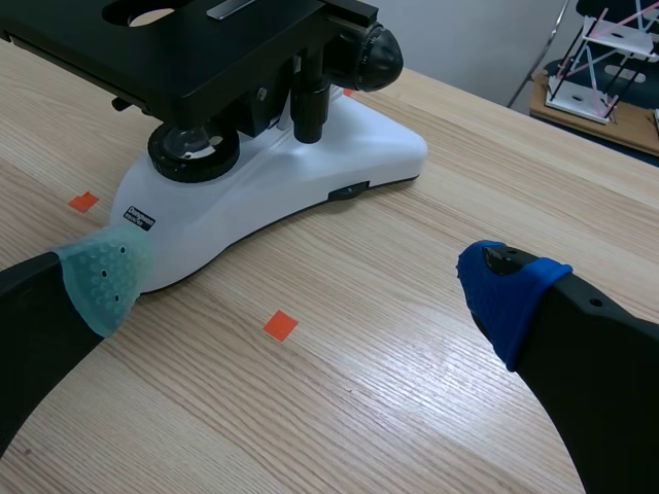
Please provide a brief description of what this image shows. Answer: A robotic gripper with one teal-tipped finger and one blue-tipped finger is positioned near a microscope with a white base and black upper parts on a light wooden table.
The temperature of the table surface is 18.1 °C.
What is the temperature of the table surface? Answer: 18.1 °C
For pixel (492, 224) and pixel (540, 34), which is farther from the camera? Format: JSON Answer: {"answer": "pixel (540, 34)"}
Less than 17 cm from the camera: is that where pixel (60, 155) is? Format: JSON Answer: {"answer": false}
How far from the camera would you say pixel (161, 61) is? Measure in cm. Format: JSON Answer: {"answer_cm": 17.6}
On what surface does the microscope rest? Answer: A light wooden table
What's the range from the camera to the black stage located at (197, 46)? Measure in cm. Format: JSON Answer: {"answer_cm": 18.6}
